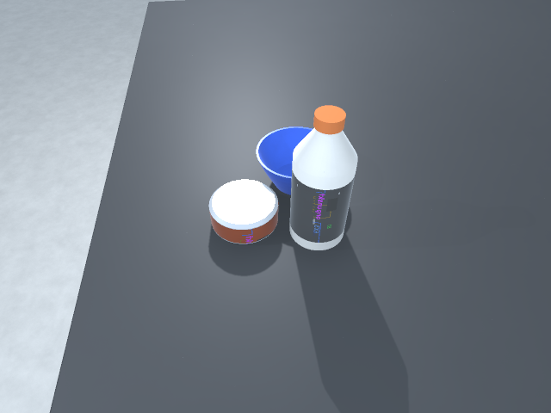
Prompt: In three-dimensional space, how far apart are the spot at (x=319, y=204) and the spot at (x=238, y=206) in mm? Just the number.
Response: 109

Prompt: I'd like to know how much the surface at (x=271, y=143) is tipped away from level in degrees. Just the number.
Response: 68

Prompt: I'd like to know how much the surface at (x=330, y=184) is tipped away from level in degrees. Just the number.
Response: 90

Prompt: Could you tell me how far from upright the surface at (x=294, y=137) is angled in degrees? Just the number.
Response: 23

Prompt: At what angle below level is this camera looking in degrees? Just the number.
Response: 46

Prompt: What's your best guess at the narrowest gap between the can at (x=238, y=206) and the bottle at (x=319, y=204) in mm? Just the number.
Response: 15

